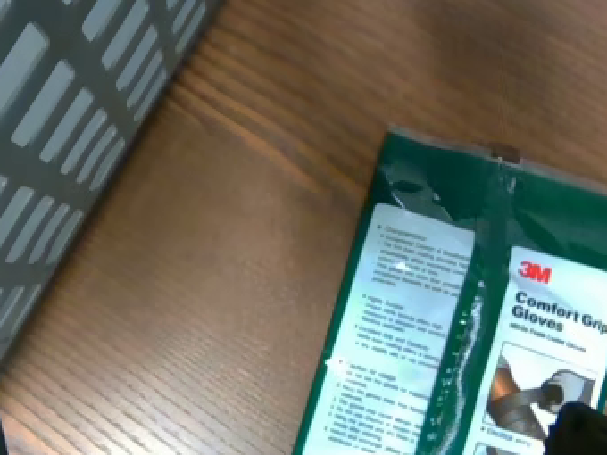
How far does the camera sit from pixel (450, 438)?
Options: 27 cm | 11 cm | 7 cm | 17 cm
27 cm
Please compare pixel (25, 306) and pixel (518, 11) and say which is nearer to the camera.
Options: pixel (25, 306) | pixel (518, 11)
pixel (25, 306)
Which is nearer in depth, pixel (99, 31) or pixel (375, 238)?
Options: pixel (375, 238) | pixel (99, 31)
pixel (99, 31)
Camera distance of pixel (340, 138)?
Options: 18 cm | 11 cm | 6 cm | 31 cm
31 cm
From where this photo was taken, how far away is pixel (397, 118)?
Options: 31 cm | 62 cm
31 cm
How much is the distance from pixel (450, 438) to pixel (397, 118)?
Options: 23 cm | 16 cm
16 cm
